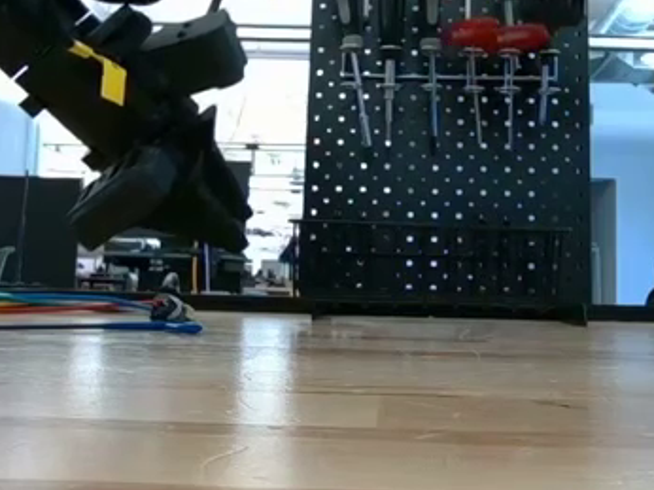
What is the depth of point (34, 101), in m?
0.333
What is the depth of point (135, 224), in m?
0.303
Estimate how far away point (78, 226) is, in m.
0.300
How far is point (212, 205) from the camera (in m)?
0.369
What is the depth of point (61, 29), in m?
0.318
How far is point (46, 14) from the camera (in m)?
0.314
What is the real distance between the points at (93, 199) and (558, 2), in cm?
38.1
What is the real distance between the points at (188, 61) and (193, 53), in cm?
0.5
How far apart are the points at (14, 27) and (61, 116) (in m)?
0.050
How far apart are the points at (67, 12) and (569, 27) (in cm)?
37.8
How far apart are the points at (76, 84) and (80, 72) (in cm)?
0.6
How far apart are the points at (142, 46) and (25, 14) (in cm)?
5.6
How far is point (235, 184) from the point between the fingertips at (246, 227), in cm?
3.1
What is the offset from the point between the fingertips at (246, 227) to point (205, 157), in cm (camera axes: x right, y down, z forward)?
-2.6, -4.7, -0.6
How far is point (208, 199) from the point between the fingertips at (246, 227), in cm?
5.6
